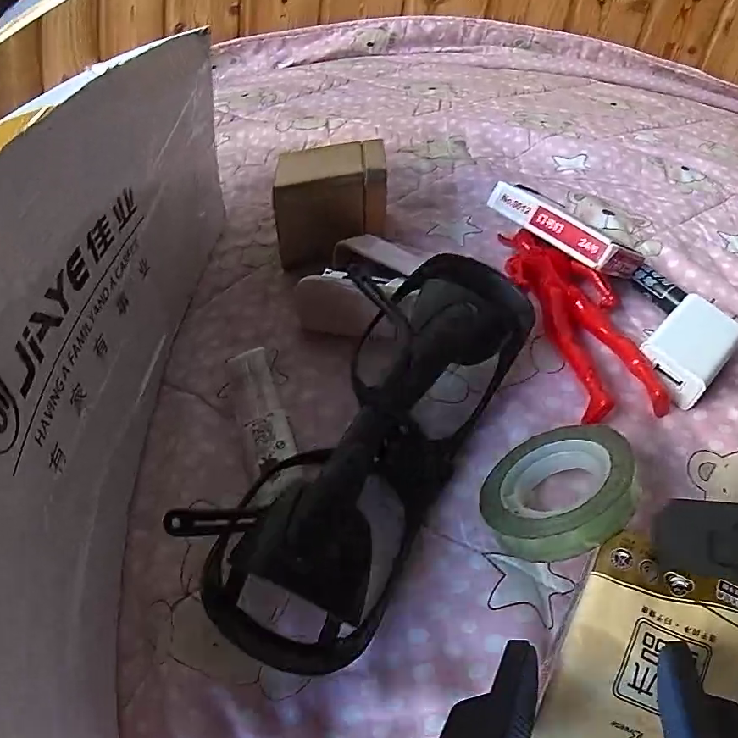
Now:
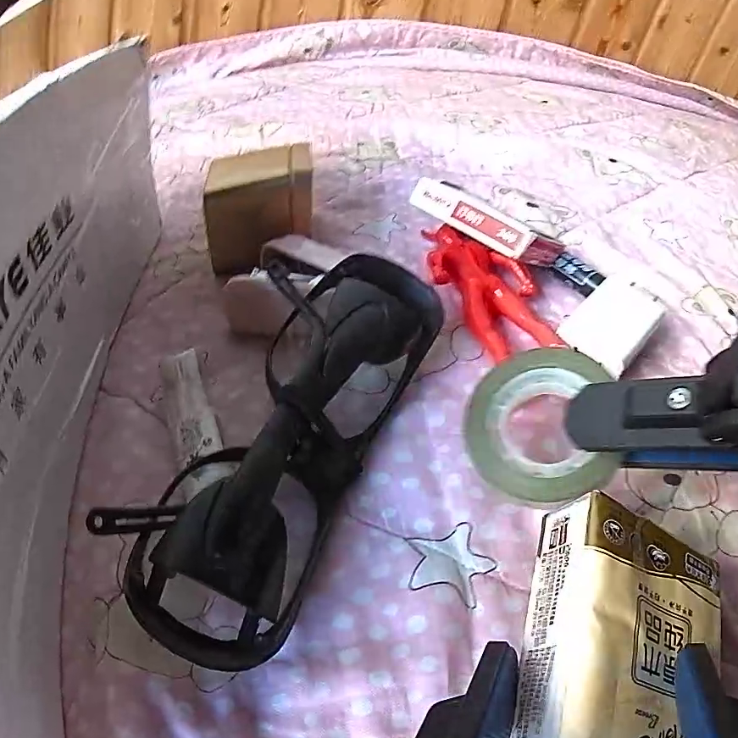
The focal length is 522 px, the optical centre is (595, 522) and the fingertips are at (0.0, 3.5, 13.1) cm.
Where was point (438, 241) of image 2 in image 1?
[516, 246]
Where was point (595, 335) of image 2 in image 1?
[676, 352]
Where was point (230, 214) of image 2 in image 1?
[300, 210]
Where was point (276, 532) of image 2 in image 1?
[361, 536]
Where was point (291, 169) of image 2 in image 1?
[364, 167]
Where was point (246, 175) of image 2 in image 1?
[317, 171]
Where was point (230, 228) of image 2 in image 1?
[300, 224]
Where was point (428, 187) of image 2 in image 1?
[506, 191]
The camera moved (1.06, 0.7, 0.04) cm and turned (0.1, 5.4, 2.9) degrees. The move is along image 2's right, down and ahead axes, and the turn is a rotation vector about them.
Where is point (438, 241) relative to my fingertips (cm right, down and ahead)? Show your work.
Same point in image 1: (516, 246)
Lens distortion: too large to triangulate
Depth ≈ 21.3 cm
Right of the camera ≈ -7.4 cm
Down from the camera ≈ -13.3 cm
Offset = (right, down, depth) - fingertips = (-7.4, -13.3, 21.3) - (0.0, 3.5, 13.1) = (-7.4, -16.8, 8.2) cm
Would closing now pinch that exact spot? no
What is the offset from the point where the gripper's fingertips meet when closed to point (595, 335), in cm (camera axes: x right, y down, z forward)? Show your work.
Same point in image 1: (676, 352)
Lens distortion: too large to triangulate
Depth ≈ 19.6 cm
Right of the camera ≈ 0.0 cm
Down from the camera ≈ -7.4 cm
Offset = (right, down, depth) - fingertips = (0.0, -7.4, 19.6) - (0.0, 3.5, 13.1) = (0.0, -10.9, 6.5) cm
Would closing now pinch that exact spot? no
